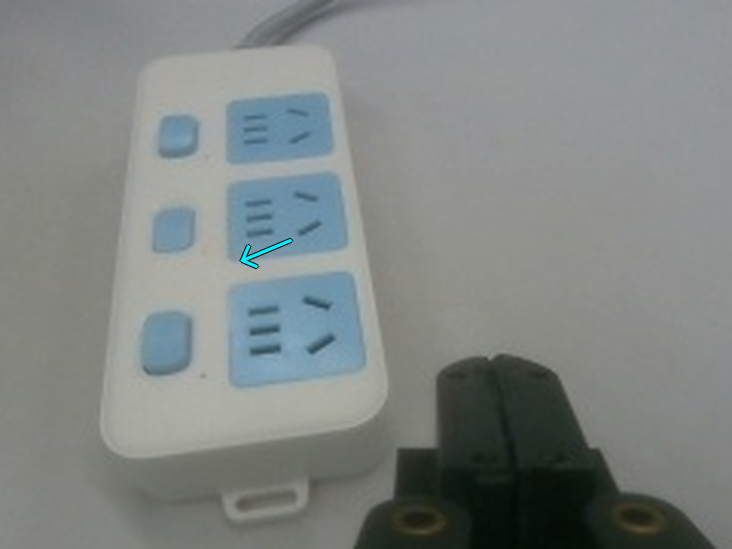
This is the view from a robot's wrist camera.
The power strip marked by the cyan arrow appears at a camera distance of 186 millimeters.
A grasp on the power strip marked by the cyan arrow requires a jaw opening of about 71 millimeters.
